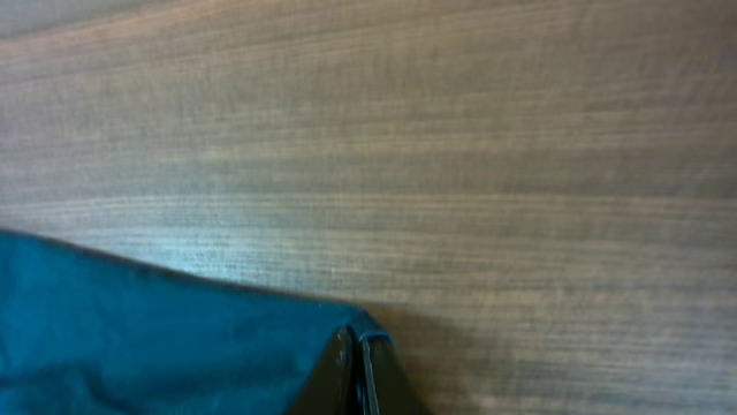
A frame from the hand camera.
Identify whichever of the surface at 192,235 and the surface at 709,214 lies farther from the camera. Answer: the surface at 192,235
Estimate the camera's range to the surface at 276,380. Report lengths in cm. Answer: 12 cm
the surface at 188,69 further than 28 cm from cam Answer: nope
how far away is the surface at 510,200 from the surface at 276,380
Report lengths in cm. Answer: 9 cm
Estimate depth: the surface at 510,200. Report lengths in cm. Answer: 11 cm
